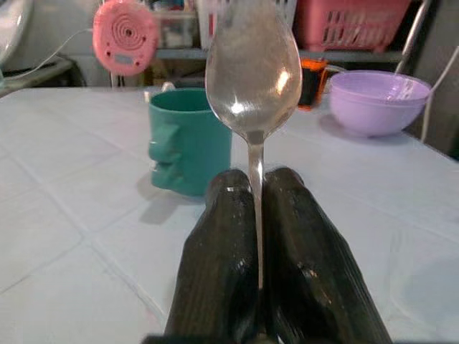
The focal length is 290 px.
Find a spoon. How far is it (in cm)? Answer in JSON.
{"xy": [254, 66], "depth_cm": 11.7}
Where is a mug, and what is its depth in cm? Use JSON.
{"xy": [190, 143], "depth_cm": 24.4}
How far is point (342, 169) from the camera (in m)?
0.36
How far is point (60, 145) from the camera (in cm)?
39.9
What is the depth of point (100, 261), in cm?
21.6
